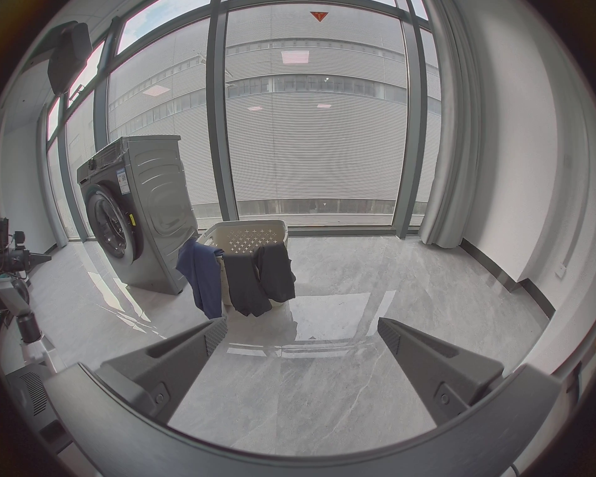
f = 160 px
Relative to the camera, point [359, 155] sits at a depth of 114 centimetres.
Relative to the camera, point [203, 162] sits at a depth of 112 centimetres.
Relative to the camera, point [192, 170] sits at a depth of 115 centimetres.
